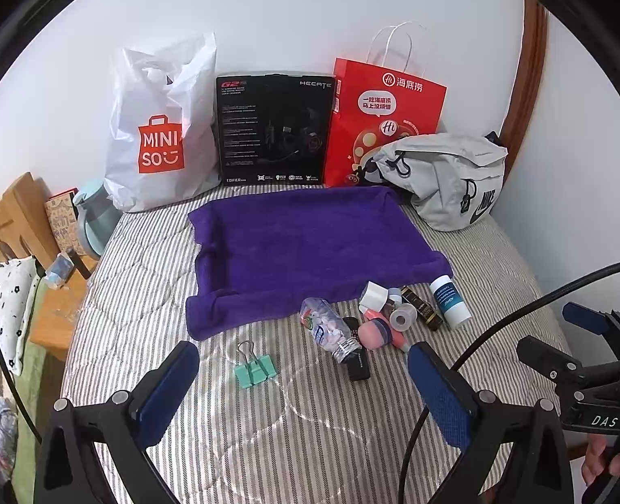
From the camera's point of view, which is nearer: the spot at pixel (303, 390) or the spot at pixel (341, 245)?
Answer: the spot at pixel (303, 390)
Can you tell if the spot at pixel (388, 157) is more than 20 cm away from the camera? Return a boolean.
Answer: true
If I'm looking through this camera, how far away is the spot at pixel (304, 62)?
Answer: 36.1 cm
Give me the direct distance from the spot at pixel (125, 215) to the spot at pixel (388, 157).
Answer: 54.3 cm
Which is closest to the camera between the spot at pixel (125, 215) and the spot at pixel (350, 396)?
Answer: the spot at pixel (350, 396)
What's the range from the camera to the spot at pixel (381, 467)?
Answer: 17.7 cm
